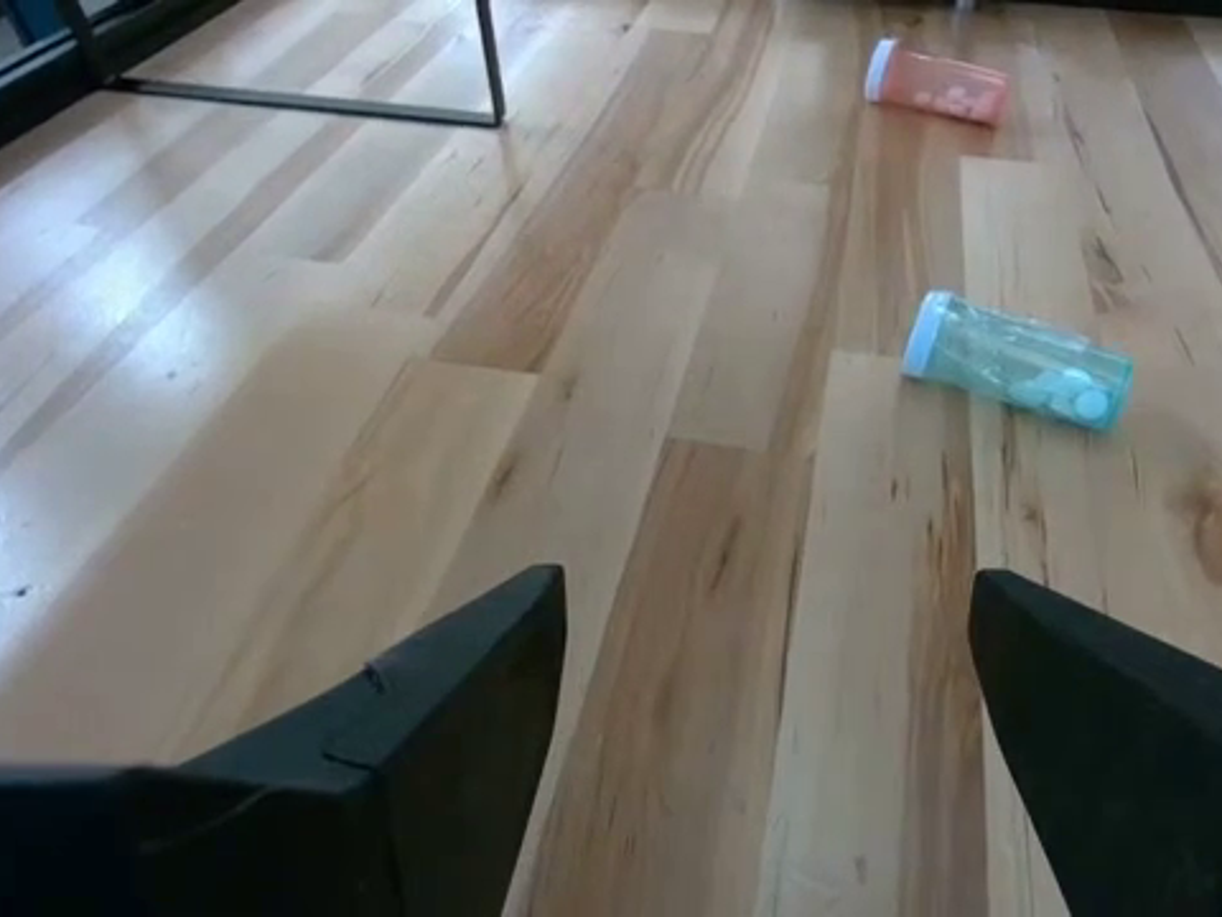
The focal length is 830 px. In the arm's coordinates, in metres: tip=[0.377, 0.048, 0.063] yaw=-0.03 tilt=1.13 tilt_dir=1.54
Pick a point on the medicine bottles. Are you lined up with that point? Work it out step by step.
Medicine bottles: pixel (1019, 362)
Spot straight below the gripper: (761, 836)
Offset right in the picture ≈ 0.080 m
Offset up in the picture ≈ 0.126 m
Picture right, in the arm's axes = (cos(yaw), sin(yaw)) = (cos(-0.03), sin(-0.03)) = (1.000, -0.030)
Picture up, in the arm's axes = (-sin(yaw), cos(yaw)) = (0.030, 1.000)
Move = offset right × picture right + offset up × picture up = 0.080 × (1.000, -0.030) + 0.126 × (0.030, 1.000) = (0.084, 0.124) m
New position = tip + move = (0.377, 0.048) + (0.084, 0.124) = (0.461, 0.172) m
Length of the move = √(0.084² + 0.124²) = 0.150 m
Lined up (within 0.02 m)? 0.150 ≥ 0.02, so no
